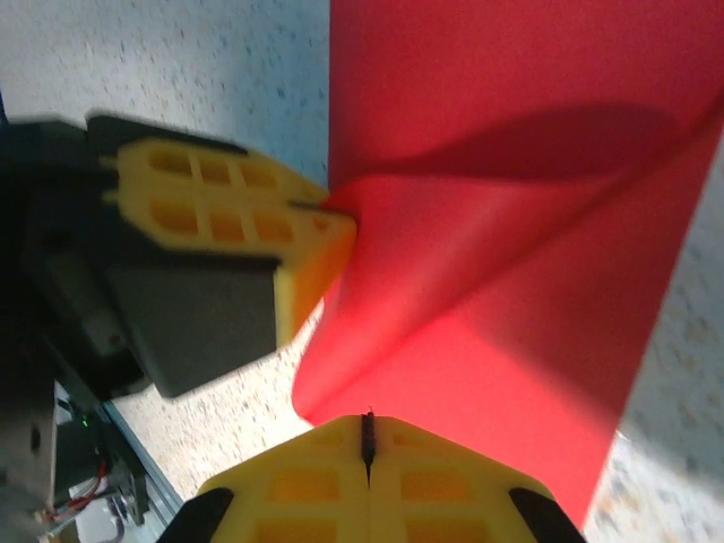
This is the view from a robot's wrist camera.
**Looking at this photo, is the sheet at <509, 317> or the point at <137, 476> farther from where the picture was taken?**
point at <137, 476>

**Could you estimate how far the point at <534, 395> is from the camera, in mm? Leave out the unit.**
105

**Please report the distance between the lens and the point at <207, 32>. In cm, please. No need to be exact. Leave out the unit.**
17

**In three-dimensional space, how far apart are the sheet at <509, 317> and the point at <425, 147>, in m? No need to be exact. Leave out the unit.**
0.05

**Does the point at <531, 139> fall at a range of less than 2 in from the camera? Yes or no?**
No

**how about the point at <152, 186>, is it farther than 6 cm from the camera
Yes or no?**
Yes

